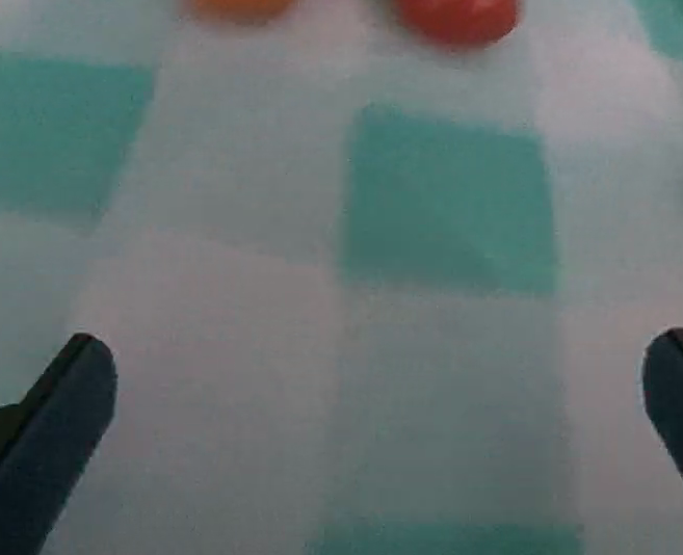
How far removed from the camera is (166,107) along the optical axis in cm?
16.5

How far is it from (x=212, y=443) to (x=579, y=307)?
0.307 ft

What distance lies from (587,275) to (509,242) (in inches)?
0.90

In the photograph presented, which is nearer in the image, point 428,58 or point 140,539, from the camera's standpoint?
point 140,539

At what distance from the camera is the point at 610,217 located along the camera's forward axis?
0.169 m

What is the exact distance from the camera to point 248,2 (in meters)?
0.169

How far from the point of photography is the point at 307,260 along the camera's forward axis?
14.9 cm

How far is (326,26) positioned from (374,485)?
0.450ft

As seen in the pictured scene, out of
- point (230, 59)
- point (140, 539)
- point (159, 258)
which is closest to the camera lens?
point (140, 539)

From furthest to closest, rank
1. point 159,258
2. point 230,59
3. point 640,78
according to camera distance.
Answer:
point 640,78, point 230,59, point 159,258

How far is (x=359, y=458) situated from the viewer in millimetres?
129

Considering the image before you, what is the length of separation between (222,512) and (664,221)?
143mm

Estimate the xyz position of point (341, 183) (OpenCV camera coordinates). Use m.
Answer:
(0.000, -0.024, 0.162)

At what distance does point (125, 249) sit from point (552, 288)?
0.104 m

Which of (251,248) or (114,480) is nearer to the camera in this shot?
(114,480)

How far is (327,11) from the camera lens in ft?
0.635

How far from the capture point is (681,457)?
0.094 meters

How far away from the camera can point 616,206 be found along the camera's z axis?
6.76 inches

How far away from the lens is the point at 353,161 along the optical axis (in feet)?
0.543

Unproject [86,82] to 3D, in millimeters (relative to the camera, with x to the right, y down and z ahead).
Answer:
(-73, -52, 165)

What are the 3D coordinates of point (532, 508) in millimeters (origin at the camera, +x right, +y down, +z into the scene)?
(40, 51, 127)
